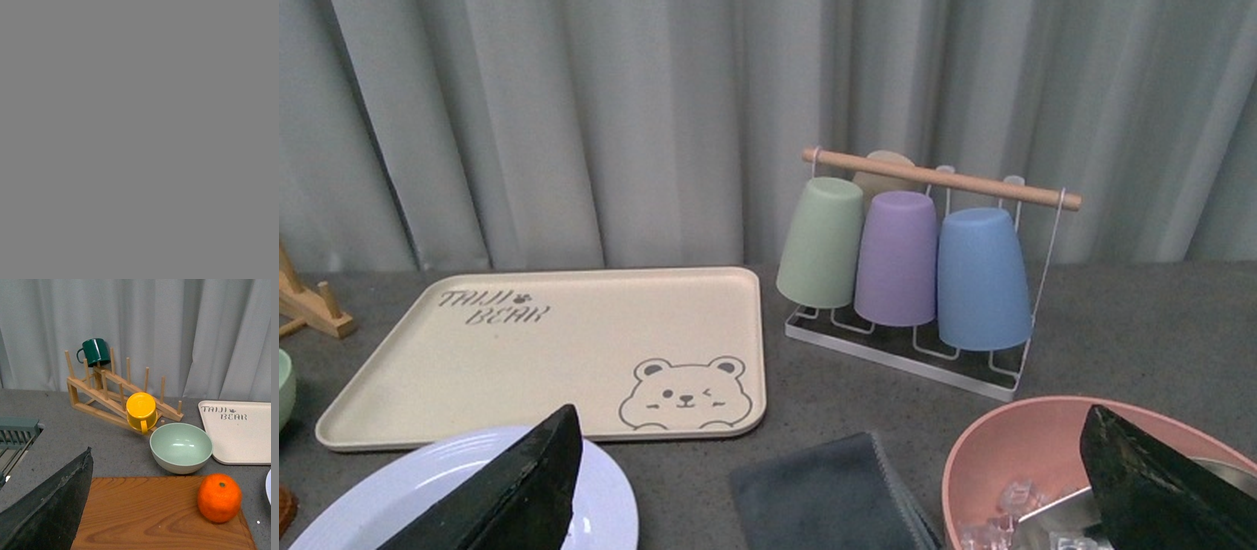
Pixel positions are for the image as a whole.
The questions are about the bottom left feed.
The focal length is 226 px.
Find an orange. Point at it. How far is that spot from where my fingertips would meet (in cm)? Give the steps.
Where the fingertips would meet: pixel (186, 458), depth ≈ 10.2 cm
Orange: pixel (219, 497), depth ≈ 35.2 cm
Forward = object depth - fingertip depth = 35.2 - 10.2 = 25.0 cm
Right of the fingertips ≈ 7.6 cm
Down from the fingertips ≈ 10.6 cm
Straight-line distance = √(forward² + right² + down²) = √(25.0² + 7.6² + 10.6²) = 28.2 cm
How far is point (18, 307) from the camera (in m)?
0.62
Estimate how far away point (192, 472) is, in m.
0.46
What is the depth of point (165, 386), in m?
0.75
